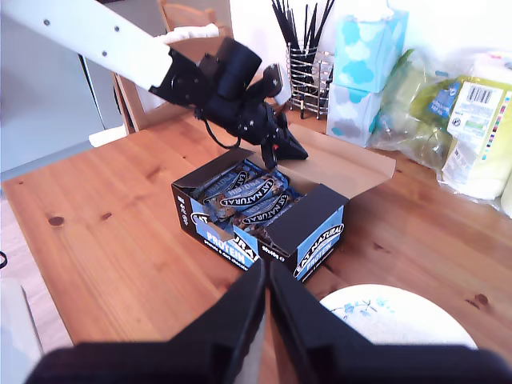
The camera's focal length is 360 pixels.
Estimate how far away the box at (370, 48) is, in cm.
70.9
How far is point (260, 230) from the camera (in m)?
0.466
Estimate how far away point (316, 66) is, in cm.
88.2
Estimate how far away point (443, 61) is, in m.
0.664
